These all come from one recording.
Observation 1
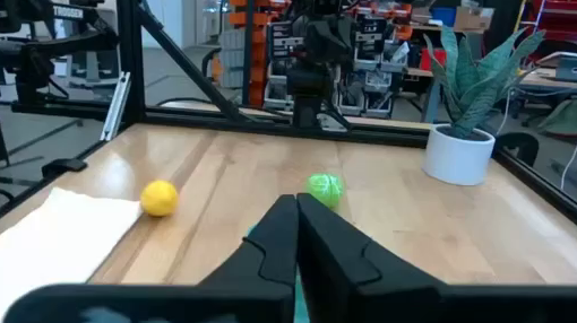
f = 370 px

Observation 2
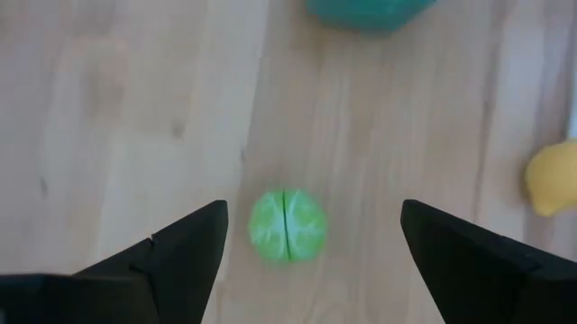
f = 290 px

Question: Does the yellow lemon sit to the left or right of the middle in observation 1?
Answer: Left.

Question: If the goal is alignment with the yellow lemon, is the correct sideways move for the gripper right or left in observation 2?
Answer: Right.

